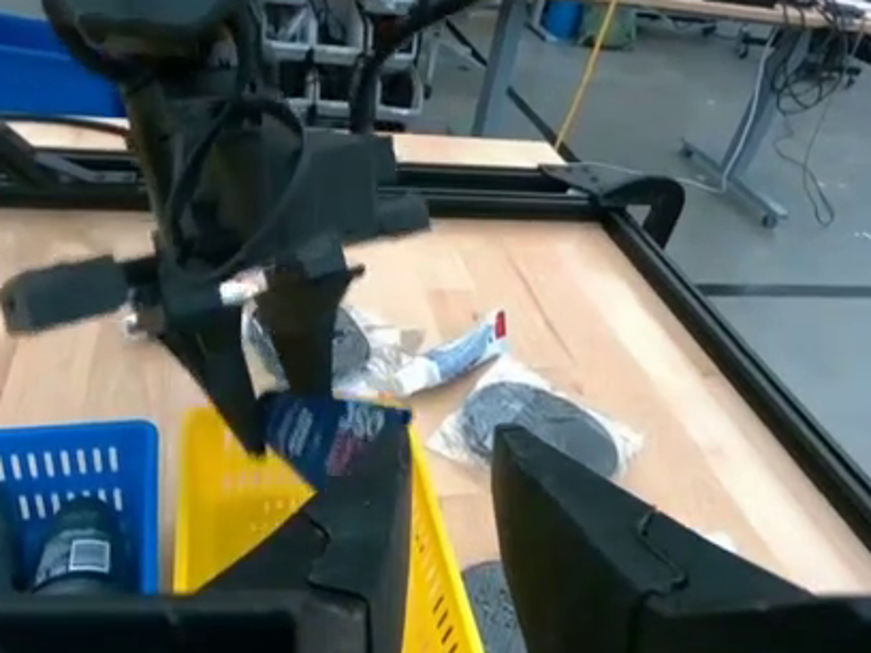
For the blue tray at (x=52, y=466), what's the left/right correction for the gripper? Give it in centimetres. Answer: Left 16.3 cm.
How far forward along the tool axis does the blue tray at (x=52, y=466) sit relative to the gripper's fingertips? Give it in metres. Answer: Approx. 0.180 m.
